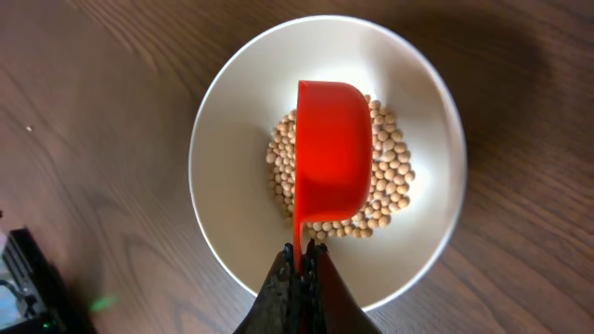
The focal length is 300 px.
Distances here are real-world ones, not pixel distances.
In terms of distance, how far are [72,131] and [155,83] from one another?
0.198 m

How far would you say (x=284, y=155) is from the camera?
9.46 inches

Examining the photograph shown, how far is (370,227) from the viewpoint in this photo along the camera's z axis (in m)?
0.213

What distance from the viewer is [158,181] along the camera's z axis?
0.374 m

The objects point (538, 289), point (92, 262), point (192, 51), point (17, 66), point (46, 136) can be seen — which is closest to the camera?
point (538, 289)

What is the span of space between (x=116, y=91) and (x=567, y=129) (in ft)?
1.602

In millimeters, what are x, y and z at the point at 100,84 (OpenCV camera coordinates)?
(-282, -117, 436)

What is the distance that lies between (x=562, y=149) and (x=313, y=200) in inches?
7.85

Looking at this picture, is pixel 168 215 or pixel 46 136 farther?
pixel 46 136

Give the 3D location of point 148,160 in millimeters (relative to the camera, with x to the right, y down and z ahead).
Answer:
(-186, -7, 384)

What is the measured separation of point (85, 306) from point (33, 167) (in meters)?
0.266

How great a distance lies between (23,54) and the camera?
21.49 inches

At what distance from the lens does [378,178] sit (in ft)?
0.685

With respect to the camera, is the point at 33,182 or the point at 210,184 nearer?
the point at 210,184

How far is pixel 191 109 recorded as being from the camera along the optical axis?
35.0 centimetres

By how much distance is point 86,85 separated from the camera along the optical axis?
0.452 m

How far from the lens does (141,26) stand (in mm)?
395

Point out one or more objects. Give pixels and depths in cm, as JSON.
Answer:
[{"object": "beans", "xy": [390, 189], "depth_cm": 20.4}, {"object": "scoop", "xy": [331, 144], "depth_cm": 9.5}]
